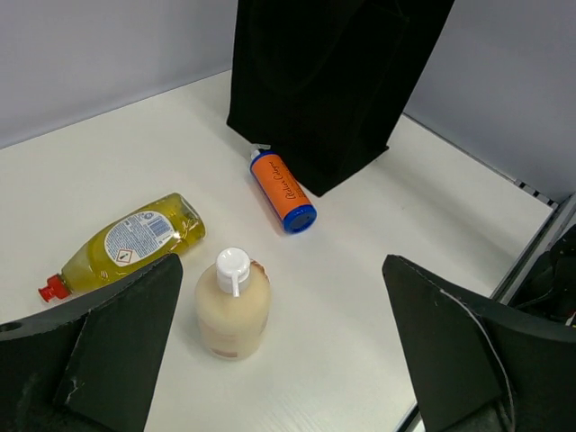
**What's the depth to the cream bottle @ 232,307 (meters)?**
Roughly 0.329 m from the viewpoint.

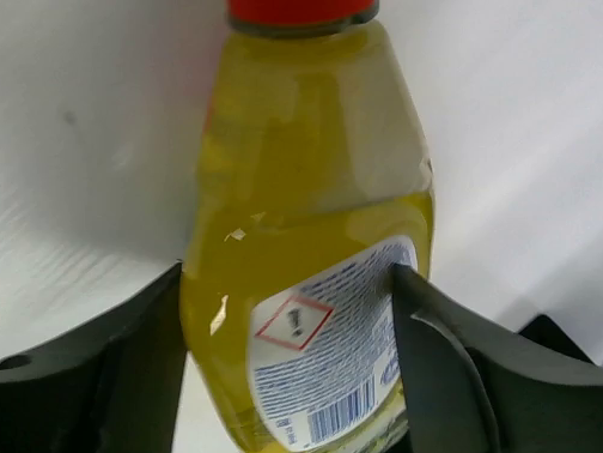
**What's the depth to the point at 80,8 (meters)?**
Roughly 0.098 m from the viewpoint.

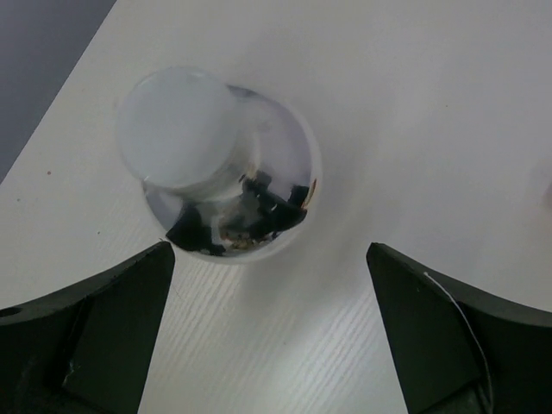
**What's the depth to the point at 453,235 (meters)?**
Roughly 0.231 m from the viewpoint.

